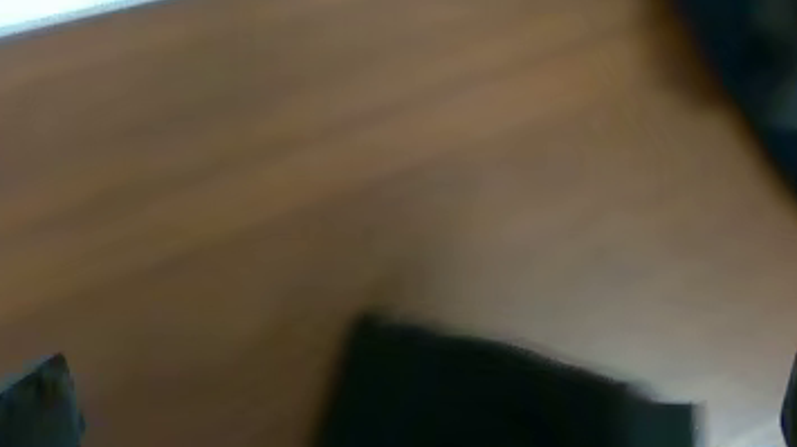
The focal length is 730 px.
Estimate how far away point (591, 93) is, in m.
0.52
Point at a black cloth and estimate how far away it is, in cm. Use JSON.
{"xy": [483, 441], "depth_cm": 37.5}
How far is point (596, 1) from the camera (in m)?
0.55
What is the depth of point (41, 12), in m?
0.40
